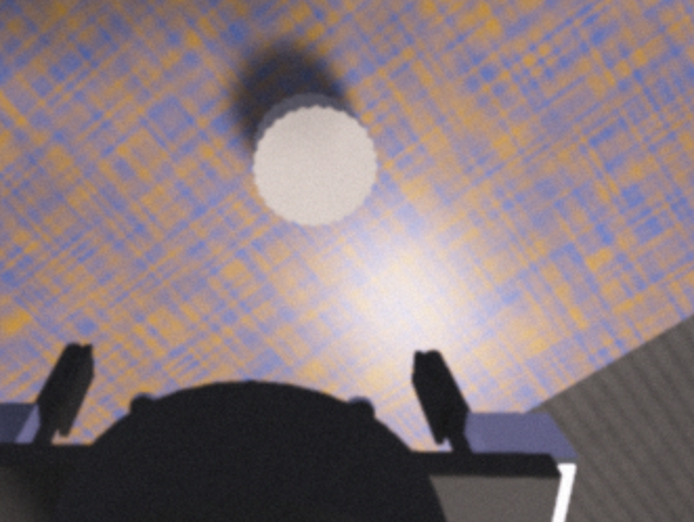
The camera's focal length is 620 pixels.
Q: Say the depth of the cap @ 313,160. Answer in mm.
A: 207 millimeters
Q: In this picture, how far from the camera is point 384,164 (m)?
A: 0.24 meters
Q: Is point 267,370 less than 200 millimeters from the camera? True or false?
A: false
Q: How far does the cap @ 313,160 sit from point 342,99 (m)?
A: 0.03 meters
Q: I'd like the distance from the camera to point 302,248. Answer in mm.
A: 251 millimeters
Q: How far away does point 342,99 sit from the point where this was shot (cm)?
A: 23 centimeters
